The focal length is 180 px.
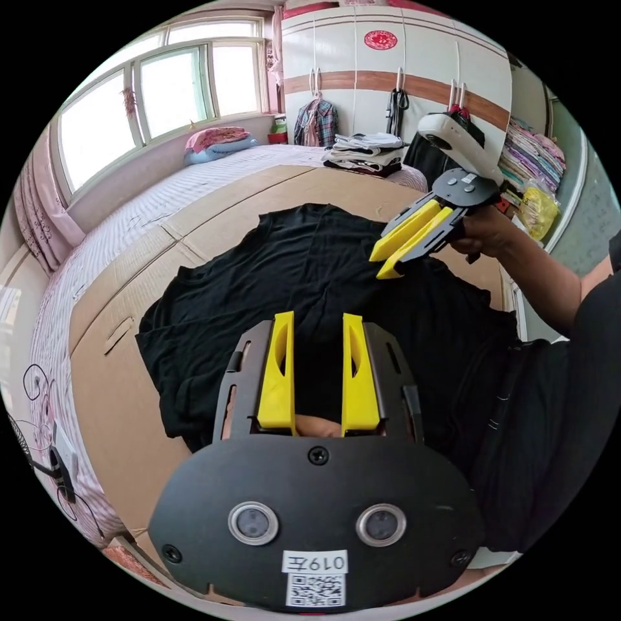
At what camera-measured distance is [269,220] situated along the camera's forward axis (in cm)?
39.1

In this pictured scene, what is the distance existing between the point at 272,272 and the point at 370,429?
284 mm

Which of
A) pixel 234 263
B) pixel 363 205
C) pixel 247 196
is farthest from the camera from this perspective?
pixel 247 196

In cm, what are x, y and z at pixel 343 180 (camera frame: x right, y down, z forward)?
(11.7, -51.1, 57.6)

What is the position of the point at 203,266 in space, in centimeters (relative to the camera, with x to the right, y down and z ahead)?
(-22.5, -10.2, 32.9)

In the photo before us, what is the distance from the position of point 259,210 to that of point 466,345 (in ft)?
1.884

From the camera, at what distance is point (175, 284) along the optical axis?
29.4 centimetres

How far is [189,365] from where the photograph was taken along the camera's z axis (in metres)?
0.216

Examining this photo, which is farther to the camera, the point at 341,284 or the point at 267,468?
the point at 341,284

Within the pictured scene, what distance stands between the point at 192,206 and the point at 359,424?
2.671ft

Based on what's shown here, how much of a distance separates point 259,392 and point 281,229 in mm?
378

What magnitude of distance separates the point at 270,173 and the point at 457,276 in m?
0.864

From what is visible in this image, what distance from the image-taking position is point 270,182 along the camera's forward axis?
0.599 meters

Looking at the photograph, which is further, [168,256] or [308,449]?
[168,256]

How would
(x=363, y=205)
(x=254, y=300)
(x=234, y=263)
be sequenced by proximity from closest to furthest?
(x=254, y=300) → (x=234, y=263) → (x=363, y=205)

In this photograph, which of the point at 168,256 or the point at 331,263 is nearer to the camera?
the point at 331,263

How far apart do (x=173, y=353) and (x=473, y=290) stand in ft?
1.783

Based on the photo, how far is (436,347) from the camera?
0.226 m

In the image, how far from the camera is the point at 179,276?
30.2cm

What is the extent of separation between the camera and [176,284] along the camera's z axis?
0.968 ft

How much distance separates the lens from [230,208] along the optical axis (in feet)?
1.581

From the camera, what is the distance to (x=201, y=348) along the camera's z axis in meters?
0.231

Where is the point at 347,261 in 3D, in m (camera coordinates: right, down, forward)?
(0.061, -0.095, 0.310)
